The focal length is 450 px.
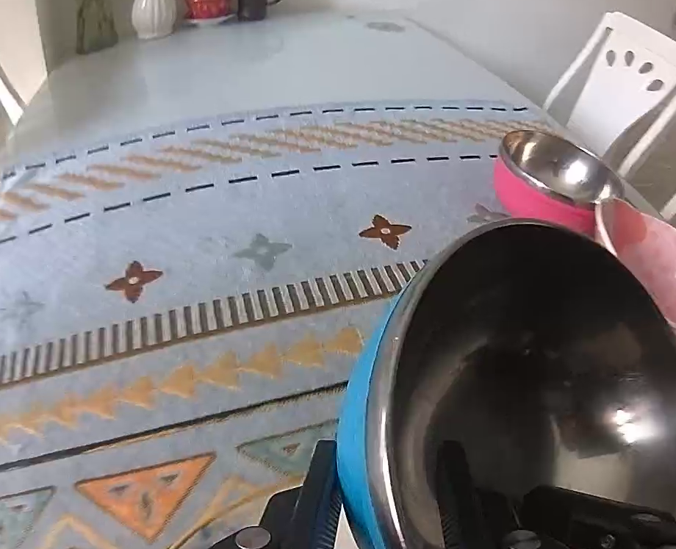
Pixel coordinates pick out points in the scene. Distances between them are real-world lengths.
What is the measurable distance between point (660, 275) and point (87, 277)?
1.505ft

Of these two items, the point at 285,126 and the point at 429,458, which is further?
the point at 285,126

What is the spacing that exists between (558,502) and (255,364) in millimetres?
188

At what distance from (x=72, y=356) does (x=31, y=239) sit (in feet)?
0.491

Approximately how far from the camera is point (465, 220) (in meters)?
0.373

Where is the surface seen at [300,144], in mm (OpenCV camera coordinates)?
(-40, -132, 445)

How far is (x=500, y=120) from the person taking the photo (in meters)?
0.542

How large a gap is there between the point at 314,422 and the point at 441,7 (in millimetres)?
1109

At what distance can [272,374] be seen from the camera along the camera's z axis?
256mm

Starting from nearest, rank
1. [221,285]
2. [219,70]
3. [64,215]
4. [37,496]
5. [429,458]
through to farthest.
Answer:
1. [429,458]
2. [37,496]
3. [221,285]
4. [64,215]
5. [219,70]

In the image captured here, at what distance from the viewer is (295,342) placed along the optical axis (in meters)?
0.273

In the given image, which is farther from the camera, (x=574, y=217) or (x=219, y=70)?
(x=219, y=70)

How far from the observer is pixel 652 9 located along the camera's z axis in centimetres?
110.1

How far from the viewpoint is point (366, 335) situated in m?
0.281

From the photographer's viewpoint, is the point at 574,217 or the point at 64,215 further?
the point at 64,215

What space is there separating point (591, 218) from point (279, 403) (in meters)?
0.269

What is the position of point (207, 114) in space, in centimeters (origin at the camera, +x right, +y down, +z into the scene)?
(-15.4, -18.9, 49.2)

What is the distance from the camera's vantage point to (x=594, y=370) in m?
0.156

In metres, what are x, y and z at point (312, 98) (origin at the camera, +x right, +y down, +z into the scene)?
(-0.035, -0.219, 0.531)

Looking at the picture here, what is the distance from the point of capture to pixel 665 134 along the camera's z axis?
0.869 metres

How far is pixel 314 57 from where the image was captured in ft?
2.143

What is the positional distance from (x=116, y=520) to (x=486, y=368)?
0.636 ft

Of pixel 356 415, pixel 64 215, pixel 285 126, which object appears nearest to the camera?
pixel 356 415
